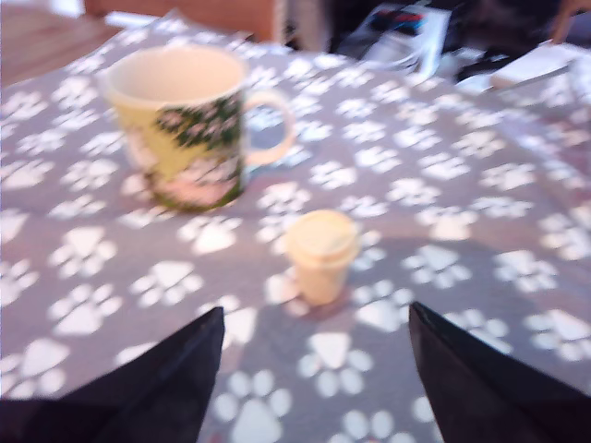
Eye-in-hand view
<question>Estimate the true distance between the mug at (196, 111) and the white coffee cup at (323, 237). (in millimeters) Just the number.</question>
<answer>96</answer>
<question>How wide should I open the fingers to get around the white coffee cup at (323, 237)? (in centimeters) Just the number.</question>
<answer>3.3</answer>
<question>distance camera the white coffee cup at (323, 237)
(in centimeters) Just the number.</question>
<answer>20.0</answer>
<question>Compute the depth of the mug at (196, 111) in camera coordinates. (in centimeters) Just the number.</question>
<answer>22.3</answer>
